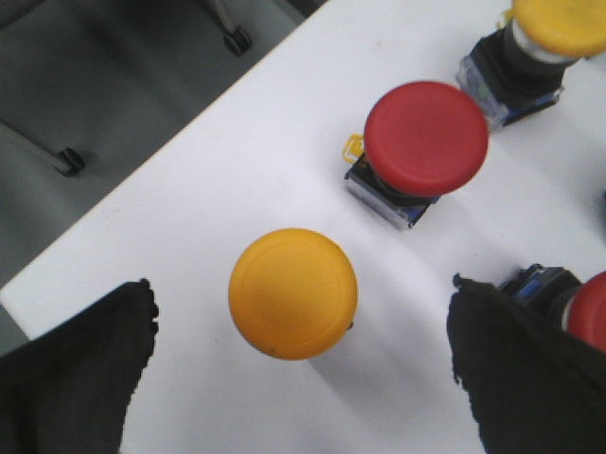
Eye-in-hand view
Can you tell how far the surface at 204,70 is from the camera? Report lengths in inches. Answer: Close to 40.8 in.
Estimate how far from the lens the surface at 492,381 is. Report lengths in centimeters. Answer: The depth is 9.4 cm.
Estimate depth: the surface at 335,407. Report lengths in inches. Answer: The camera is 7.8 in from the surface at 335,407.
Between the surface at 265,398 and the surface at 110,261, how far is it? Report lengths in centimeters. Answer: I get 9.4 cm.
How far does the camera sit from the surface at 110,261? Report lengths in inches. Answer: It's 8.5 in away.
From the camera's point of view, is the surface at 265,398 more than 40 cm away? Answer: no
